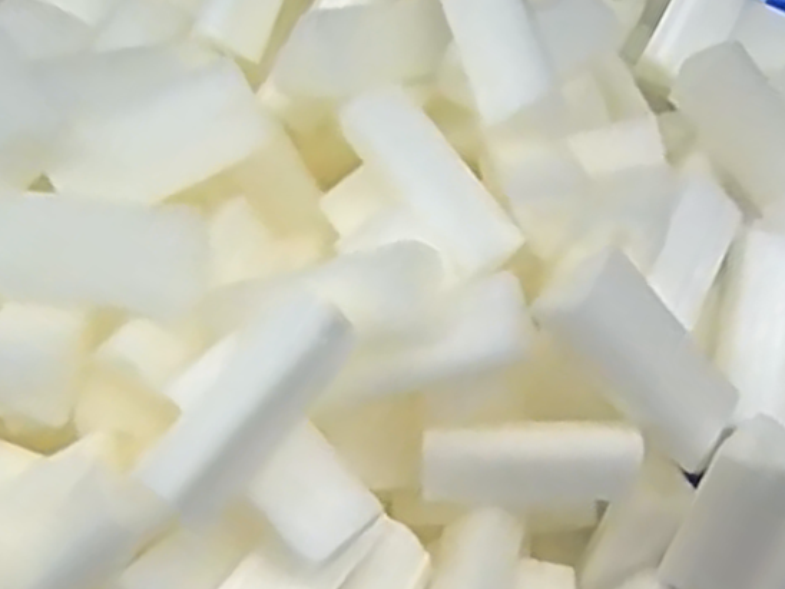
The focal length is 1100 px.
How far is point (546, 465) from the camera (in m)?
0.223
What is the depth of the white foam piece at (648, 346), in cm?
22.4
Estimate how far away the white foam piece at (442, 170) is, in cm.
22.8
